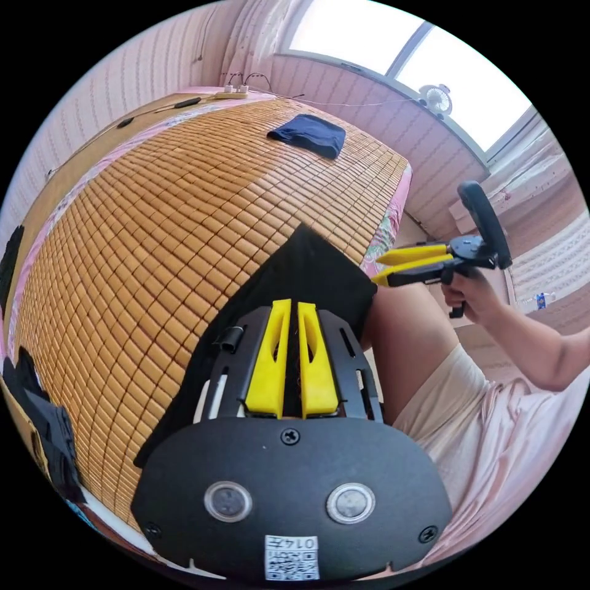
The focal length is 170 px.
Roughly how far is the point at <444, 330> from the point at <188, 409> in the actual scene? 434mm
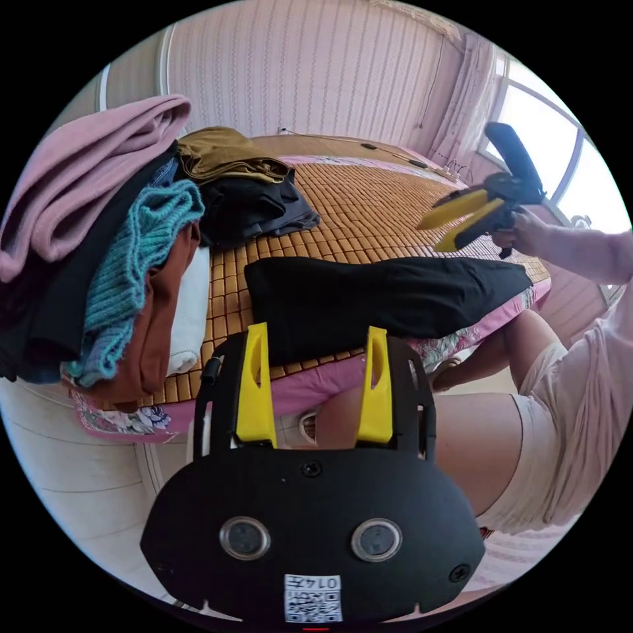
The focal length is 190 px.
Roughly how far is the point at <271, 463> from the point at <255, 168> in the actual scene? 412mm
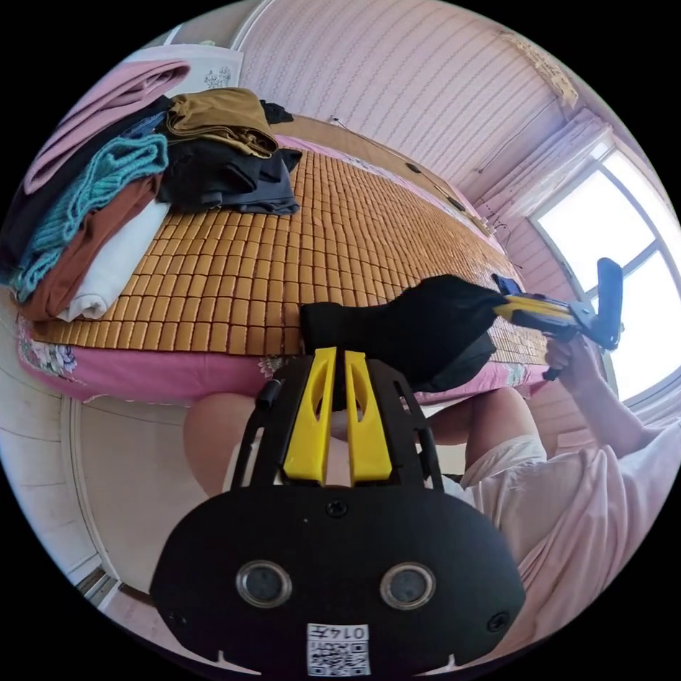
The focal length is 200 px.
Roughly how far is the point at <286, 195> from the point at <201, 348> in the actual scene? 390mm
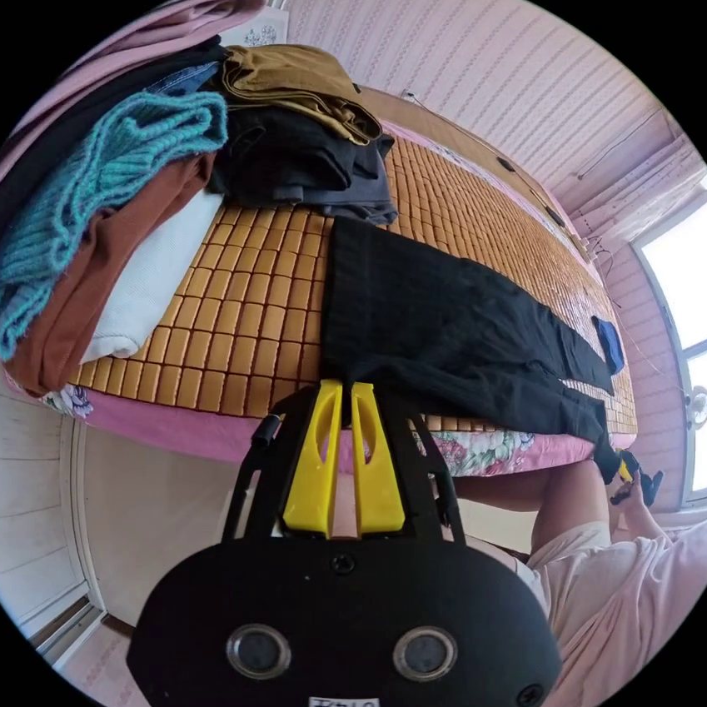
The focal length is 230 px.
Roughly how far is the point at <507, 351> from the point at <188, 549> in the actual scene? 1119mm
